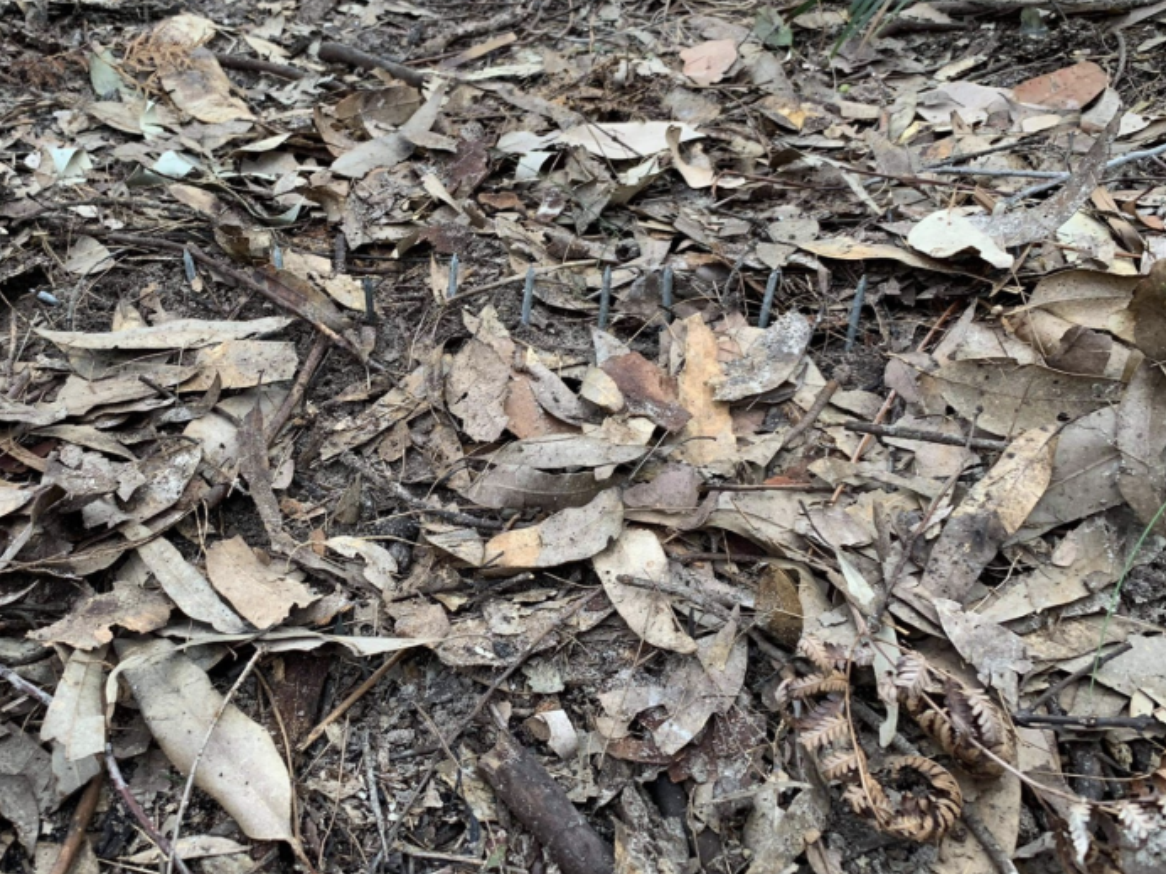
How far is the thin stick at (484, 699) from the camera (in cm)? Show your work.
Endpoints: (592, 592), (444, 753)
Real size ≈ 9.5 cm
Size in pixels = √((592 − 444)² + (753 − 592)²) = 219 px
Focal length ≈ 1210 px
Depth = focal length × real size / size in pixels = 1210 × 9.5 / 219 = 52.5 cm
